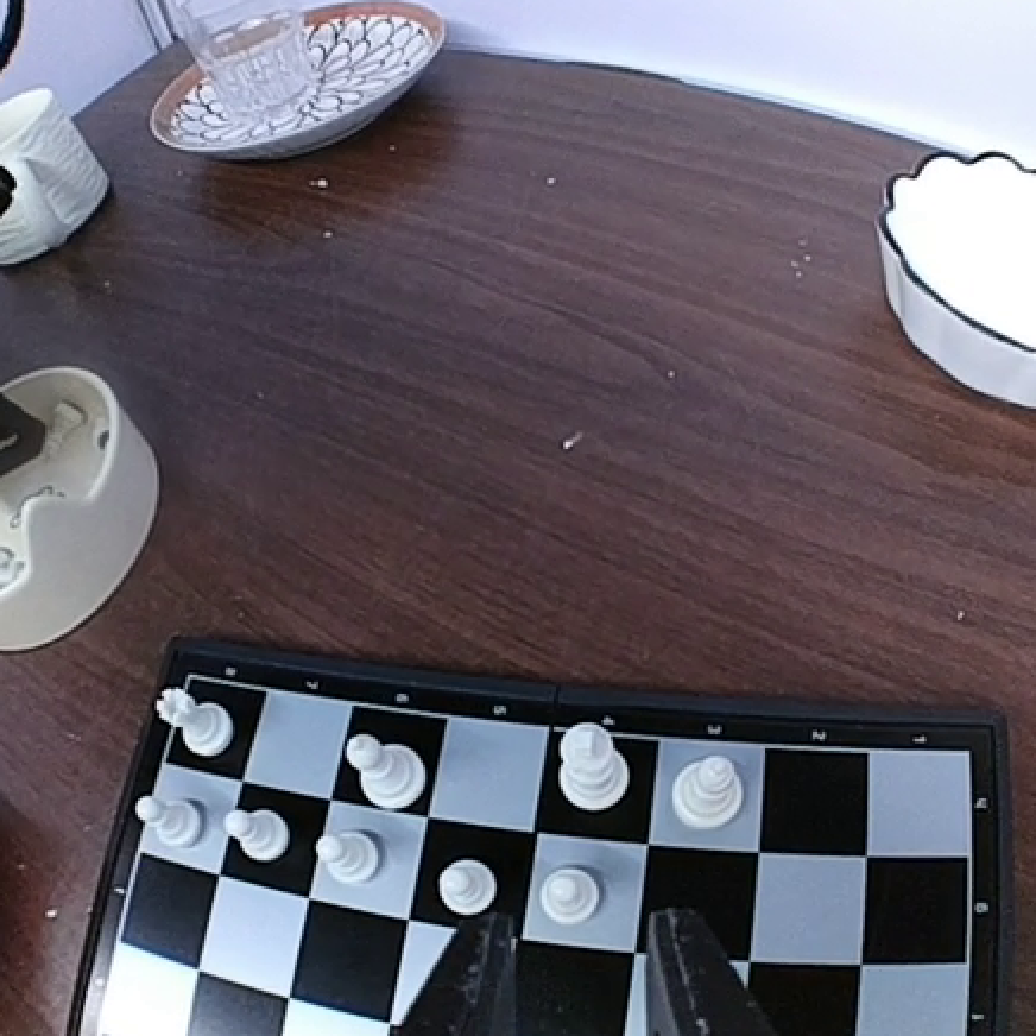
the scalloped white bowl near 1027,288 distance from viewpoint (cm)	32.7
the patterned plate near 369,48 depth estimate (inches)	20.0
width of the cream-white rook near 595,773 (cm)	1.8
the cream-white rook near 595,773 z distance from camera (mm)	213
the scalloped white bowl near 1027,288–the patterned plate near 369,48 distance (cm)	46.6
